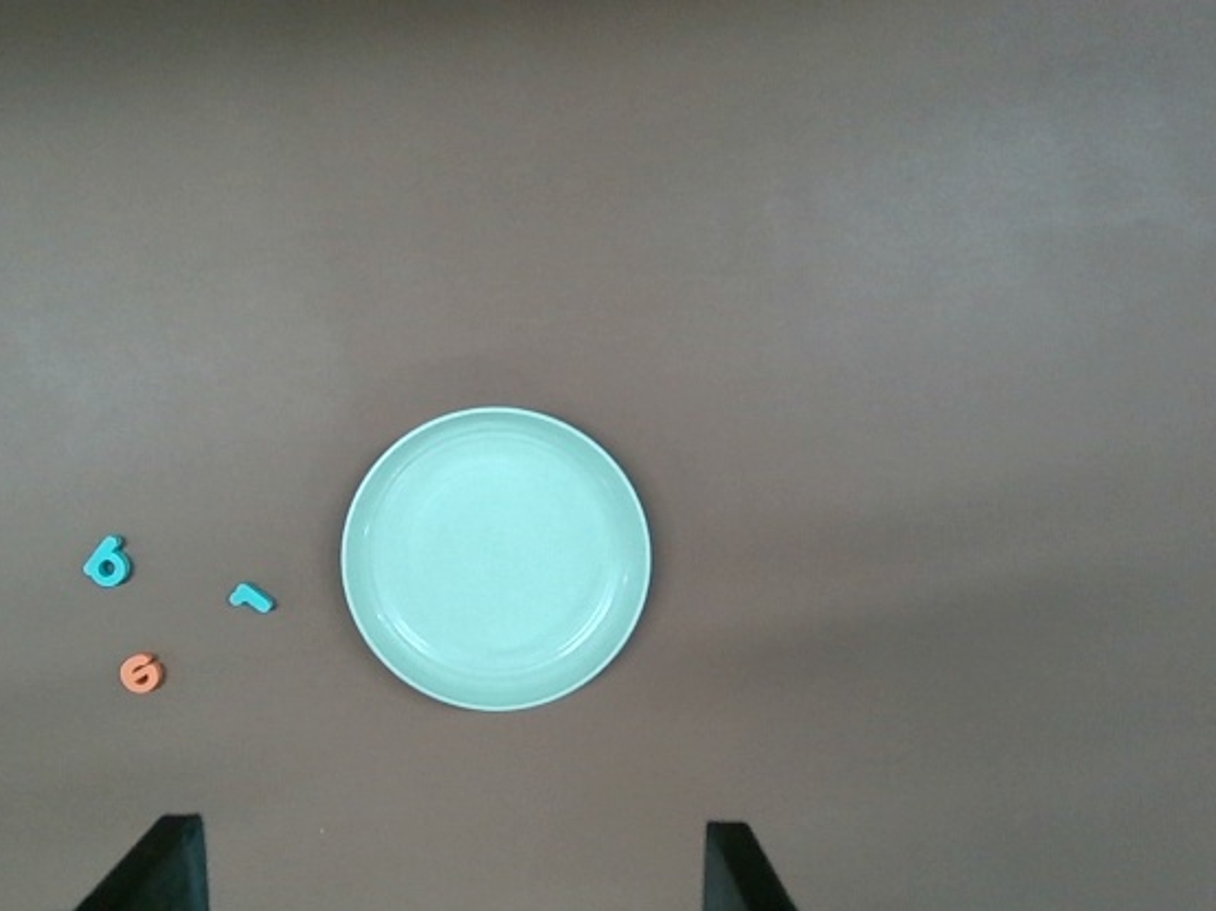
How wide must the gripper open to fit around the mint green plate at pixel [497, 536]? Report lengths in inches. Leave out the unit. -> 7.8
Depth to the mint green plate at pixel [497, 536], please. Report lengths in inches. Leave out the unit. -> 22.4
